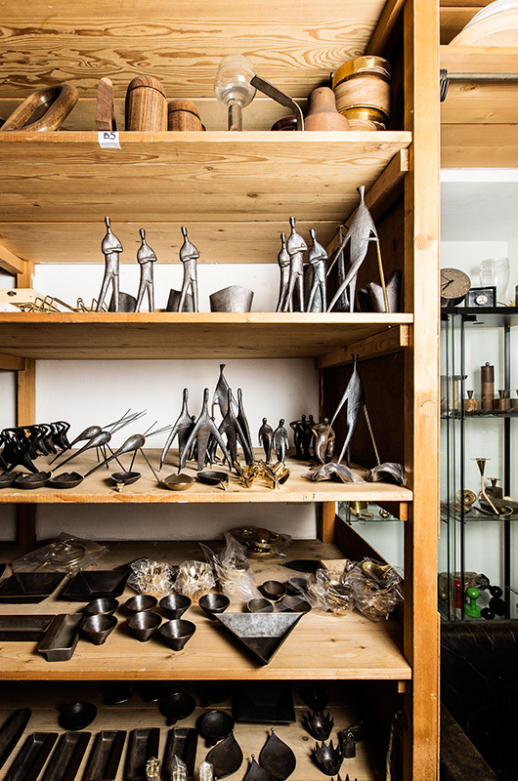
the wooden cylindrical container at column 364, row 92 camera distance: 95.5 centimeters
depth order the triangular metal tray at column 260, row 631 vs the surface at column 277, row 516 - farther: The surface at column 277, row 516
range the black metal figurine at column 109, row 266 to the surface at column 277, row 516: 87.4 centimeters
